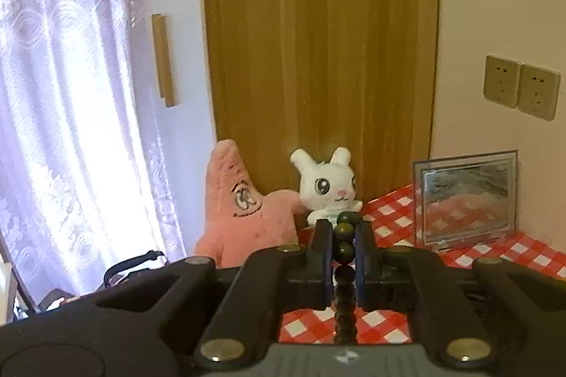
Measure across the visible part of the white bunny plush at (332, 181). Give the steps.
Real size ≈ 10.7 cm
Endpoints: (299, 189), (354, 176)
Size in pixels = √((354 − 299)² + (189 − 176)²) = 57 px
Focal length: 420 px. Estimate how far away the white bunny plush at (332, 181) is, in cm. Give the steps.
Depth = focal length × real size ÷ size in pixels = 420 × 10.7 ÷ 57 = 78.8 cm
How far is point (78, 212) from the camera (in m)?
1.32
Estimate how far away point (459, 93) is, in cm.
89.3
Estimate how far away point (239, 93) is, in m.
0.68
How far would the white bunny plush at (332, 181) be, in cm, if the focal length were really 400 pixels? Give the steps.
Depth = focal length × real size ÷ size in pixels = 400 × 10.7 ÷ 57 = 75.1 cm
